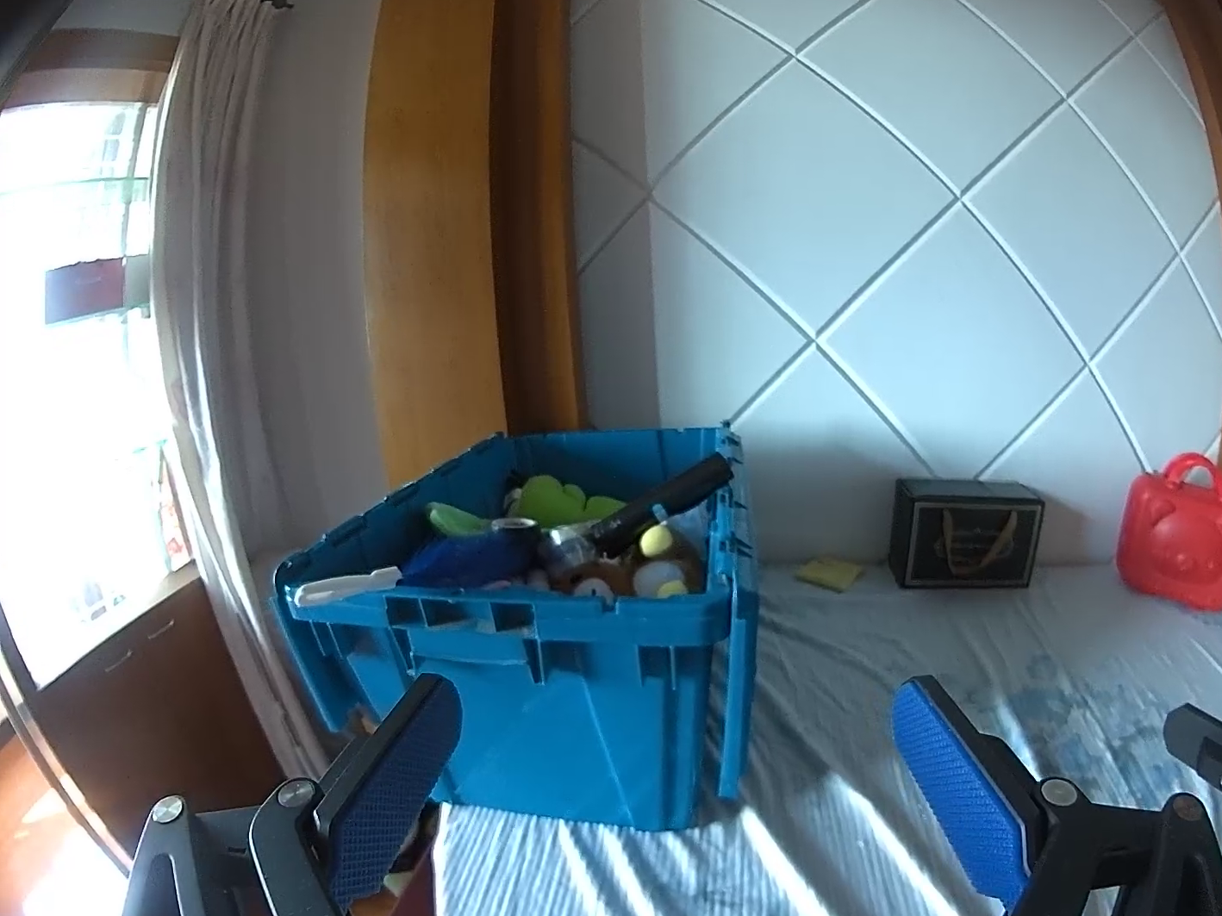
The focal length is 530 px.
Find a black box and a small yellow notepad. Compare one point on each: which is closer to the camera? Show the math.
Black box: at (954, 532), depth ≈ 85.7 cm
Small yellow notepad: at (834, 575), depth ≈ 97.3 cm
Comparison: 85.7 < 97.3
Closer: black box
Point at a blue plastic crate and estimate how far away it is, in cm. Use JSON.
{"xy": [585, 695], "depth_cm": 38.7}
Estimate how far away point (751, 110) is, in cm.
76.3
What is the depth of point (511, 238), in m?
0.815
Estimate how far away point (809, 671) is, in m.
0.721
